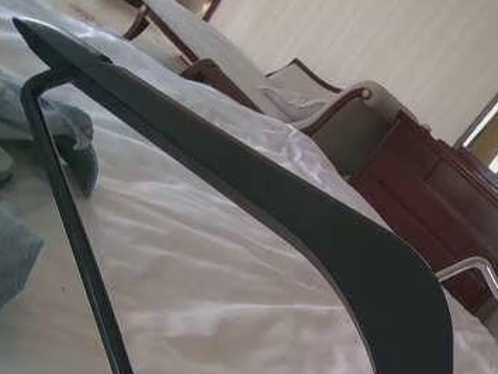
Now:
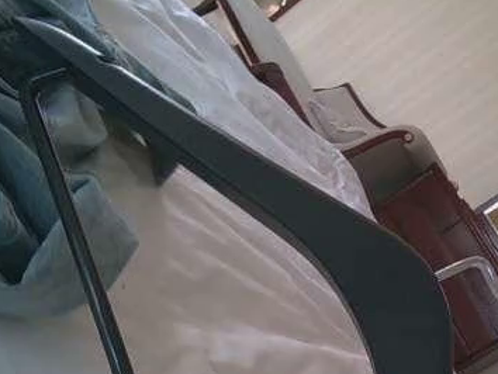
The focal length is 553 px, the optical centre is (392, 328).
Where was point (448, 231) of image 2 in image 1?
[432, 175]
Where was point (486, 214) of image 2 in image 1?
[467, 147]
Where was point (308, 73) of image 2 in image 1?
[256, 61]
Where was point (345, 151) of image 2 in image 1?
[308, 126]
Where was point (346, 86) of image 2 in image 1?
[296, 62]
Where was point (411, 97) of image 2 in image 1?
[361, 53]
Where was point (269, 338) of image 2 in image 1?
[229, 307]
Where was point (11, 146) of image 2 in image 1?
out of view
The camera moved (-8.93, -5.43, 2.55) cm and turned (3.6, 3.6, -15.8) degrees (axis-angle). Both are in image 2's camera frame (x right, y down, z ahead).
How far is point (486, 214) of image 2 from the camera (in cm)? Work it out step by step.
Same point in image 1: (467, 147)
Lens distortion: small
With the camera's turn undone = (467, 147) rotated by (-3.6, -3.6, 15.8) degrees = (472, 207)
Shift in x = 472 - 486 = -14 px
Pixels from centre = 472 - 392 = 80 px
Depth = (focal length * move right - pixels from centre * move ahead) / shift = (553 * (-8.93) - 80 * 2.55) / (-14) = (-4938.29 - 204) / (-14) = -5142.29 / (-14) = 367.3 cm
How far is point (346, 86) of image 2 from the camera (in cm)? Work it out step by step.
Same point in image 1: (296, 62)
Lens distortion: small
With the camera's turn undone = (296, 62) rotated by (-3.6, -3.6, 15.8) degrees = (334, 81)
Shift in x = 334 - 346 = -12 px
Pixels from centre = 334 - 392 = -58 px
Depth = (focal length * move right - pixels from centre * move ahead) / shift = (553 * (-8.93) - (-58) * 2.55) / (-12) = (-4938.29 - (-147.9)) / (-12) = -4790.39 / (-12) = 399.2 cm
